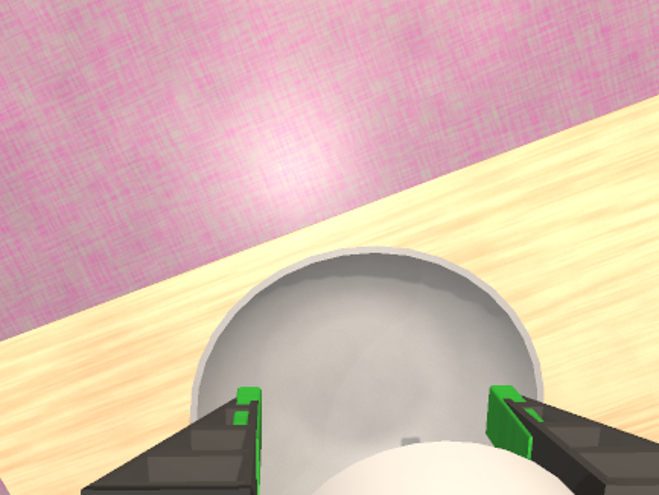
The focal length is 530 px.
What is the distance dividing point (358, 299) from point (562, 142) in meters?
0.118

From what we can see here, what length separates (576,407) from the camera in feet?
0.946

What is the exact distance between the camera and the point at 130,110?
0.227 meters

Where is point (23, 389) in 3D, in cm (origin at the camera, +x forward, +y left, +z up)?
(25.6, 15.4, -7.1)

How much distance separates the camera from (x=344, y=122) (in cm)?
23.8

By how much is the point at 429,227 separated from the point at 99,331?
0.168m

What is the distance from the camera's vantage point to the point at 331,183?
24.5 cm

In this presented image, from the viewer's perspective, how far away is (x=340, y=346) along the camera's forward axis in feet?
0.859

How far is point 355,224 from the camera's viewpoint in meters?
0.250

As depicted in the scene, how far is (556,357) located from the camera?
279 mm

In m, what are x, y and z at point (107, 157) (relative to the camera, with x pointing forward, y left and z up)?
(0.231, 0.102, 0.041)

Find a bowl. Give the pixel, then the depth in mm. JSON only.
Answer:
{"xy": [362, 363], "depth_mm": 266}

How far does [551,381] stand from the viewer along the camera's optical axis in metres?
0.283
